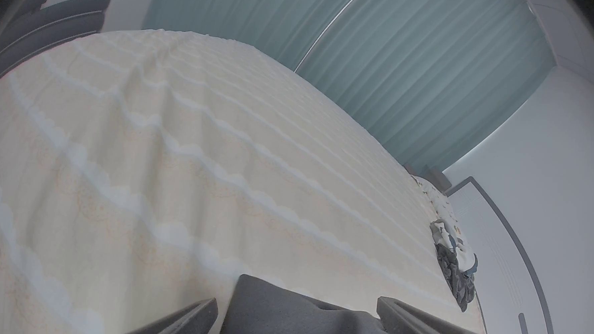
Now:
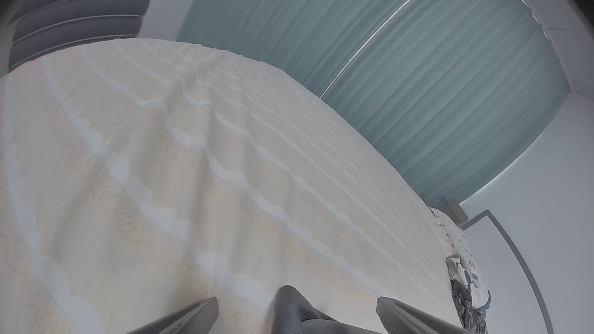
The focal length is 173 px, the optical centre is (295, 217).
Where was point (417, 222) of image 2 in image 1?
[398, 189]
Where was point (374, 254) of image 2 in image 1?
[348, 218]
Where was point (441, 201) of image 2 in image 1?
[424, 169]
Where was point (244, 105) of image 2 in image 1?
[205, 82]
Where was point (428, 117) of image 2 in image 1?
[407, 86]
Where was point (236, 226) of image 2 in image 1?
[190, 196]
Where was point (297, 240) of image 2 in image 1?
[258, 206]
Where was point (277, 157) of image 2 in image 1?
[238, 128]
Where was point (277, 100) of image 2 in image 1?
[243, 74]
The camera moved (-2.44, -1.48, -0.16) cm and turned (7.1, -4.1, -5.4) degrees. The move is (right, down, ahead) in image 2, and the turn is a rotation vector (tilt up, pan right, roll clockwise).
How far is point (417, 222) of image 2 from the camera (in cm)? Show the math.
In image 1: (398, 189)
Lens distortion: too large to triangulate
Depth ≈ 57.0 cm
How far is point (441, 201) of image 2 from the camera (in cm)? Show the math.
In image 1: (424, 169)
Lens distortion: too large to triangulate
Depth ≈ 145.6 cm
